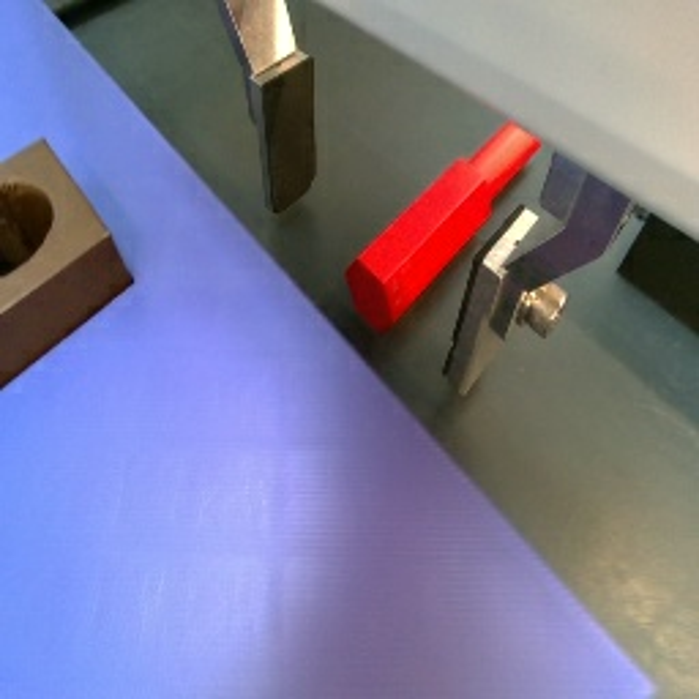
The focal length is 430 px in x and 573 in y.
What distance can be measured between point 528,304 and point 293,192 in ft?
0.309

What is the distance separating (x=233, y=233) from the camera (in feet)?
0.305

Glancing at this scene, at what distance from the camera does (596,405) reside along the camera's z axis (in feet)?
0.450

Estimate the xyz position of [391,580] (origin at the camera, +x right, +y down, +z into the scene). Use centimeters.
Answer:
(0.8, 2.5, 6.3)

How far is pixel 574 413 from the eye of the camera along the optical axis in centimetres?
13.6

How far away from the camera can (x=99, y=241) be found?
0.259ft

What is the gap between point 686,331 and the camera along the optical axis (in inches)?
5.90

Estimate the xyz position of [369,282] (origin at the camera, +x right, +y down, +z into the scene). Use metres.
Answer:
(0.009, -0.017, 0.136)

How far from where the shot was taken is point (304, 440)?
0.238 feet

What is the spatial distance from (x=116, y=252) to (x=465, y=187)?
11.5cm

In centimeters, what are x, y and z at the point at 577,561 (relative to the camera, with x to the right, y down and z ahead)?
(6.5, 4.3, 11.7)

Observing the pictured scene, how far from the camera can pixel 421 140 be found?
0.194 meters

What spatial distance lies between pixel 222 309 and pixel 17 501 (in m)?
0.041

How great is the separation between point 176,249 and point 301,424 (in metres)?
0.042

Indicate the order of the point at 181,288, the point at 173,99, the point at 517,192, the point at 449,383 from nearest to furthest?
the point at 181,288 < the point at 449,383 < the point at 517,192 < the point at 173,99

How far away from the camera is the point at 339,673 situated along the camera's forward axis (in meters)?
0.058

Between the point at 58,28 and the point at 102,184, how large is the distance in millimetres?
60

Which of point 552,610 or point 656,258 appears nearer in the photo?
point 552,610

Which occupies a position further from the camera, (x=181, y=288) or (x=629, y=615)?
(x=629, y=615)

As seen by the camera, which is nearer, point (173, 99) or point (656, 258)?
point (656, 258)

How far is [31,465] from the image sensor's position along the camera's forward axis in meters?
0.070

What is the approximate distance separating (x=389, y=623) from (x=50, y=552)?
0.169 ft

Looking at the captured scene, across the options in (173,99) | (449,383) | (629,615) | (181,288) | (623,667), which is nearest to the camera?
(623,667)
